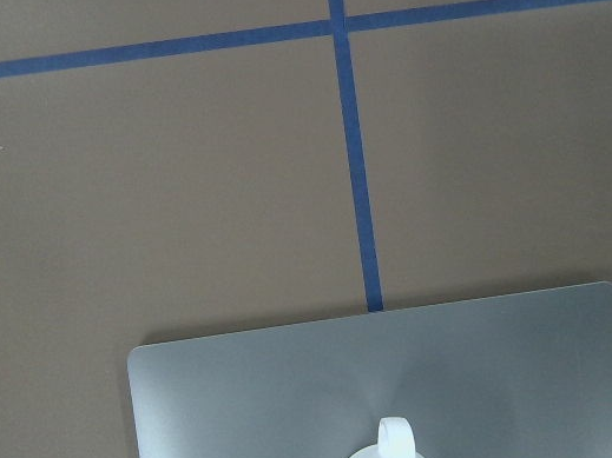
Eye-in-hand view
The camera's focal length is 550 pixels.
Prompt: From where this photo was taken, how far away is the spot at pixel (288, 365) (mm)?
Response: About 330 millimetres from the camera.

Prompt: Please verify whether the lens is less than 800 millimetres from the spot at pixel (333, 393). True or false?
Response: true

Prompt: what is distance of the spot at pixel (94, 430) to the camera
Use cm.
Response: The spot at pixel (94, 430) sits about 33 centimetres away.

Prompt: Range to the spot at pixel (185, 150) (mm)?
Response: 340 millimetres from the camera.

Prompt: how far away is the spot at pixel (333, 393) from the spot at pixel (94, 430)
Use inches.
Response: It's about 6 inches.

